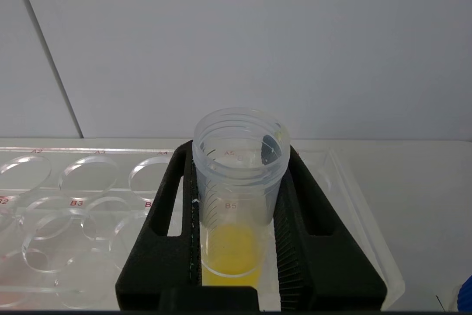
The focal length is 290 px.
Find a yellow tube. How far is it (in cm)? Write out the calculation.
Position in the image: (239, 192)
Edges: (198, 195), (276, 198)
Apparent size = √((276 − 198)² + (198 − 195)²) = 78 px
Real size ≈ 3.2 cm
Depth = focal length × real size ÷ apparent size = 290 × 3.2 ÷ 78 = 11.9 cm
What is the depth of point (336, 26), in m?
0.209
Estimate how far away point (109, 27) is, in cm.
21.2
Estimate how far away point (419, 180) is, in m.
0.240
